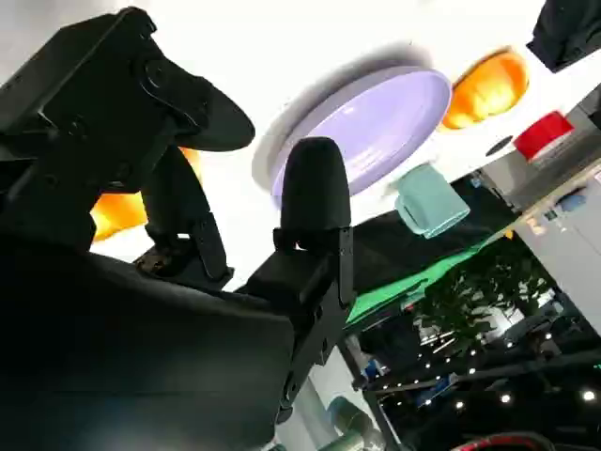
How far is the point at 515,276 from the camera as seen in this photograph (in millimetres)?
3489

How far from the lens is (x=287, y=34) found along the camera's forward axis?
8.49 inches

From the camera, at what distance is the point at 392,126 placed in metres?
0.382

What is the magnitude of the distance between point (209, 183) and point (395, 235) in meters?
0.813

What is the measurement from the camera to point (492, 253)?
3.539 metres

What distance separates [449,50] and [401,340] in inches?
147.57

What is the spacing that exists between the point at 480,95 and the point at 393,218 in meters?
0.703

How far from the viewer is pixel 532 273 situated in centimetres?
337.2

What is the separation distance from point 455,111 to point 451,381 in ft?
15.517

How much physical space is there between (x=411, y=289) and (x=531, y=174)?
3.370ft

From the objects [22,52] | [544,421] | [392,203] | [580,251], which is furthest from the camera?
[544,421]

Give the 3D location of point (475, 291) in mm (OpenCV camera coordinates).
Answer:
(1815, 650, 3808)

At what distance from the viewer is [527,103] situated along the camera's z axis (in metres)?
0.554

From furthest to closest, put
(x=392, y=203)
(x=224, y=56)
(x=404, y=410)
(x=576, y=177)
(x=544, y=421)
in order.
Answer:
1. (x=404, y=410)
2. (x=544, y=421)
3. (x=576, y=177)
4. (x=392, y=203)
5. (x=224, y=56)

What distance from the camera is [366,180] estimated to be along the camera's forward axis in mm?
438

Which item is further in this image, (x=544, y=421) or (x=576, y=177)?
(x=544, y=421)

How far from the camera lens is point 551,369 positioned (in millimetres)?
3904

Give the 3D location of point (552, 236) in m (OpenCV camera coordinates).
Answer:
(1.475, 0.041, 2.138)

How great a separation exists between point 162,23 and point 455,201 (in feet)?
1.559

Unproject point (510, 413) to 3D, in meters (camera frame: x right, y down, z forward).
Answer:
(2.325, 2.054, 4.044)

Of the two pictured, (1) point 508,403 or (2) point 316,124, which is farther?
(1) point 508,403

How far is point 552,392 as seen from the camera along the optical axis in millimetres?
3878

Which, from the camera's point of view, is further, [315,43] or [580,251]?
[580,251]
